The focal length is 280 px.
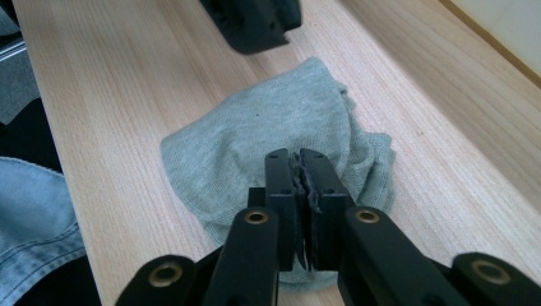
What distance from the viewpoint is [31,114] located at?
0.250 metres

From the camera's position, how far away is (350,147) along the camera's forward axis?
96 mm

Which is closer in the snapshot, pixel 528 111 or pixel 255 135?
pixel 255 135

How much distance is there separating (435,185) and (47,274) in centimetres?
22.1

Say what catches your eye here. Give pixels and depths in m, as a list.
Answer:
- sock (268,120): 0.100 m

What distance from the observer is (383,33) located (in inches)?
5.82

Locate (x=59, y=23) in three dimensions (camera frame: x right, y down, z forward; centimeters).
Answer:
(-13.4, -8.2, 17.5)

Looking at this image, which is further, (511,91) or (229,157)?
(511,91)

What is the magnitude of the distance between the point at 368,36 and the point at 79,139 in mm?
163

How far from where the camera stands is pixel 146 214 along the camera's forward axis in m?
0.128

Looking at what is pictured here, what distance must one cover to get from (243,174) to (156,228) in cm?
5.8

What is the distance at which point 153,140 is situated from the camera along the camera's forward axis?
0.461 ft

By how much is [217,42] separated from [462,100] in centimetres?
13.0

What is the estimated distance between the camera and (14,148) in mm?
237

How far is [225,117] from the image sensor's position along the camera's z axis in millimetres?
103

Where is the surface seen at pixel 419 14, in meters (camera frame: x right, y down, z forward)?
(0.081, -0.075, 0.149)

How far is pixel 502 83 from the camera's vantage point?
0.132 m
